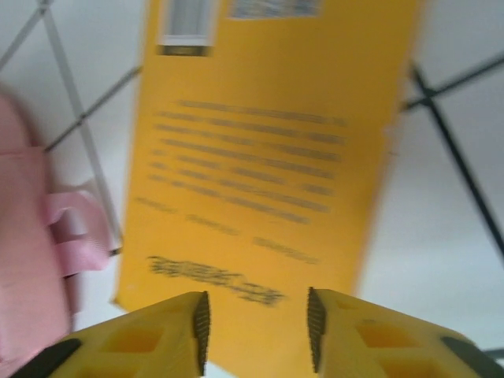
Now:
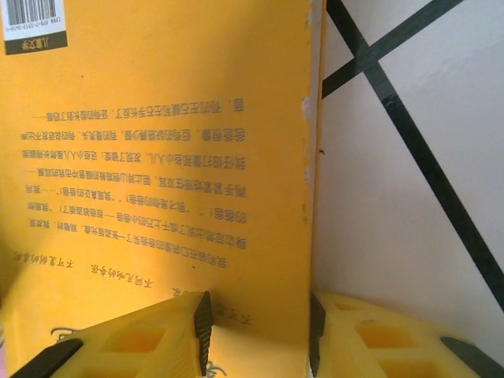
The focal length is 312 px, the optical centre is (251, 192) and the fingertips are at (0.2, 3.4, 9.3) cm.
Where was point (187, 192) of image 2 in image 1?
[283, 171]
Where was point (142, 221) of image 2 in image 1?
[238, 189]
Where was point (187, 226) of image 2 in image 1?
[278, 194]
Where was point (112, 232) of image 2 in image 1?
[213, 192]
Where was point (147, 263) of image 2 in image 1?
[237, 217]
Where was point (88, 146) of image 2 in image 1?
[209, 128]
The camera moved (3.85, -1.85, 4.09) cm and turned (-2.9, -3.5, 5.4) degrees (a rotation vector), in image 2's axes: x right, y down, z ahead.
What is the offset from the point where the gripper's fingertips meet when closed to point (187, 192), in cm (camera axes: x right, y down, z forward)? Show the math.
Same point in image 1: (283, 171)
Lens distortion: small
Without the rotation = (283, 171) rotated by (2.9, 3.5, -5.4) degrees = (300, 151)
Shift in x = 300 - 187 = 113 px
Pixels from centre = 300 - 251 = 49 px
Depth = (focal length · move right - pixels from centre · move ahead) / shift = (312 · 3.85 - 49 · 4.09) / 113 = (1201.2 - 200.41) / 113 = 1000.79 / 113 = 8.9 cm
Right of the camera = (x - centre x) · depth / focal length = (187 - 251) · 8.9 / 312 = -1.8 cm
Down from the camera = (y - centre y) · depth / focal length = (192 - 192) · 8.9 / 312 = 0.0 cm
From the fingertips = (right, down, depth) - fingertips = (-1.8, 0.0, 8.9) - (0.2, 3.4, 9.3) = (-2.0, -3.4, -0.4) cm
Between the fingers? no
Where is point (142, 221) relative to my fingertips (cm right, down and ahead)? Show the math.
Same point in image 1: (238, 189)
Lens distortion: small
Without the rotation = (238, 189) rotated by (2.9, 3.5, -5.4) degrees = (256, 174)
Shift in x = 256 - 142 = 114 px
Pixels from centre = 256 - 251 = 5 px
Depth = (focal length · move right - pixels from centre · move ahead) / shift = (312 · 3.85 - 5 · 4.09) / 114 = (1201.2 - 20.45) / 114 = 1180.75 / 114 = 10.4 cm
Right of the camera = (x - centre x) · depth / focal length = (142 - 251) · 10.4 / 312 = -3.6 cm
Down from the camera = (y - centre y) · depth / focal length = (221 - 192) · 10.4 / 312 = 1.0 cm
From the fingertips = (right, down, depth) - fingertips = (-3.6, 1.0, 10.4) - (0.2, 3.4, 9.3) = (-3.8, -2.4, 1.1) cm
Between the fingers? no
